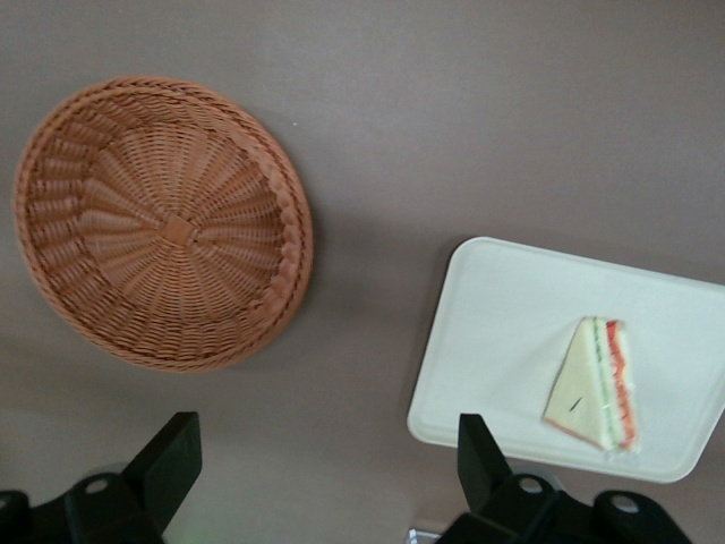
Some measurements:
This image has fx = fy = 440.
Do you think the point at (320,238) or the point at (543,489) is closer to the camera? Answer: point at (543,489)
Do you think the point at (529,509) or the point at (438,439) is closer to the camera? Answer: point at (529,509)
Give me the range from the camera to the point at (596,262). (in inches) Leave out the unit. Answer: 19.3
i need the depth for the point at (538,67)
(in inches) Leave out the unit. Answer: 17.0
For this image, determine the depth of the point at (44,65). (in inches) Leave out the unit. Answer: 17.0
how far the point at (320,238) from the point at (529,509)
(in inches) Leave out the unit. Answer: 16.0
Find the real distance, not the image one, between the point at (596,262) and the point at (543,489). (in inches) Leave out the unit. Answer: 17.7
